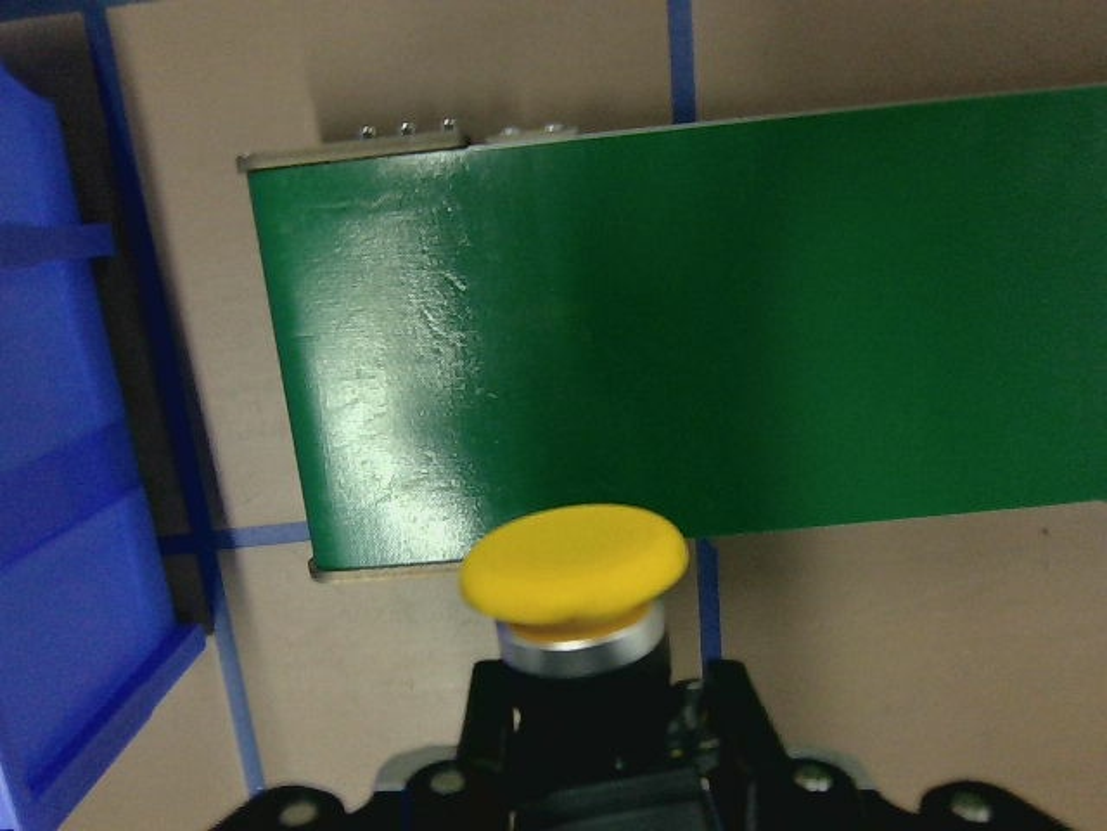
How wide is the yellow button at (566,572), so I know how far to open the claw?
About 4.4 centimeters

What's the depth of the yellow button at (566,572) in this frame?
About 14.8 centimeters

